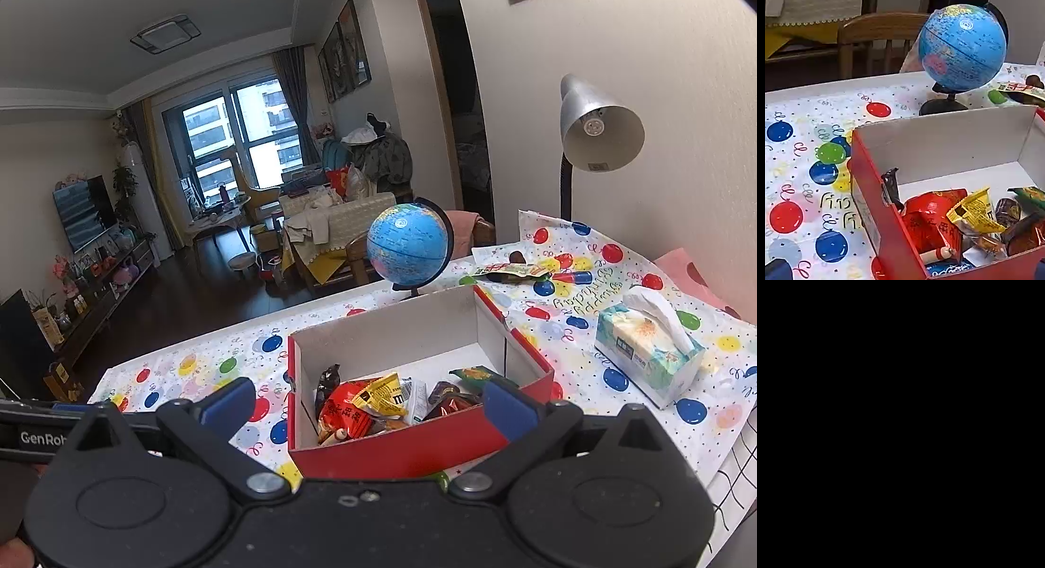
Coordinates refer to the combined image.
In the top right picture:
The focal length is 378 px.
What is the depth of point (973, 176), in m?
0.56
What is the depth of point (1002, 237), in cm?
44.7
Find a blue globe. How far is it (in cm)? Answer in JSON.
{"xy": [961, 49], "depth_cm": 52.4}
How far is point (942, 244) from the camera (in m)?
0.39
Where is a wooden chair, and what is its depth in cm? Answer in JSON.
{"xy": [879, 37], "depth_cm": 99.0}
